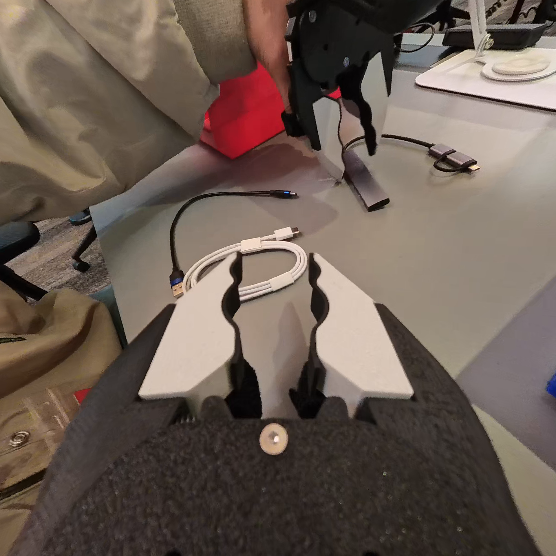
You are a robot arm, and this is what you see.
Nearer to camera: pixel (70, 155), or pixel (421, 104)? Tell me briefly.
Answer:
Pixel (70, 155), it seems.
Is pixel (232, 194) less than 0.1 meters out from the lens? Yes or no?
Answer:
No
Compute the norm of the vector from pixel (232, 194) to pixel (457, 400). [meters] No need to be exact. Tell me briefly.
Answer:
Roughly 0.30 meters.
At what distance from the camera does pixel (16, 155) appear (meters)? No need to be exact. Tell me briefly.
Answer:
Looks like 0.20 meters.
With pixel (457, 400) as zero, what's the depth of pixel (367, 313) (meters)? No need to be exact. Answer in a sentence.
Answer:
It's 0.03 meters farther away.
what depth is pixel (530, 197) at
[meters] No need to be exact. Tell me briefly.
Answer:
0.21 meters from the camera.
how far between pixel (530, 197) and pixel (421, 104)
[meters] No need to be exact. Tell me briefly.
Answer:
Somewhere around 0.22 meters.
